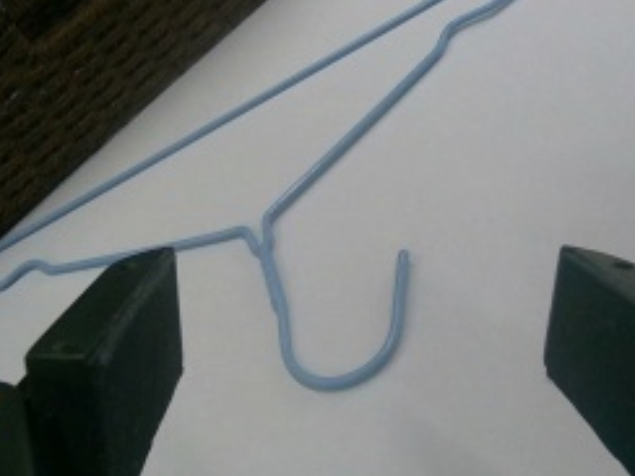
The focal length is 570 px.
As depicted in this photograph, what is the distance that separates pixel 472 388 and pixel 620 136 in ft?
0.380

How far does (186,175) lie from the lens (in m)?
0.320

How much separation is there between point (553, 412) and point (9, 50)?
33.3cm

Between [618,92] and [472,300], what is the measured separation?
0.110 metres

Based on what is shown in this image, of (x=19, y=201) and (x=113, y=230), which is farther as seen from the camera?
(x=19, y=201)

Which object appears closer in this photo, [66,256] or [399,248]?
[399,248]

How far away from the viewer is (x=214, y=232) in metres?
0.276

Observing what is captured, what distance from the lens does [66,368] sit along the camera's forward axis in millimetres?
67

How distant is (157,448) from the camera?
21.5 centimetres

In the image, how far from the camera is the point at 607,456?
0.504 ft

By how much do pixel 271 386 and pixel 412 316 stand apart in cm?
5.9

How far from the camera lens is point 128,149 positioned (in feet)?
1.191

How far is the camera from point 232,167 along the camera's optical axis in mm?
307

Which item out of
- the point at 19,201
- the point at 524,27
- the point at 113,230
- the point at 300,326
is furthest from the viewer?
the point at 19,201

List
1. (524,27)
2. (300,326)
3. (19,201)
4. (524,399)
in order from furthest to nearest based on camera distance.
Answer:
(19,201), (524,27), (300,326), (524,399)

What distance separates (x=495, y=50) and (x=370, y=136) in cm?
7.4

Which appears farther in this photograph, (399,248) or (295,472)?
(399,248)

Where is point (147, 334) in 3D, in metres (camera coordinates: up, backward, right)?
(-0.014, -0.083, -0.025)

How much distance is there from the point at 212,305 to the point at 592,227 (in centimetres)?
15.5

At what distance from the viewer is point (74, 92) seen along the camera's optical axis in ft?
1.164

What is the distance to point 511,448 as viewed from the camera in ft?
0.539

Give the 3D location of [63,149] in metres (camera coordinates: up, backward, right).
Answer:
(0.057, -0.363, -0.163)

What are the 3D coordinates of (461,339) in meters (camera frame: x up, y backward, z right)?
(-0.035, -0.192, 0.049)
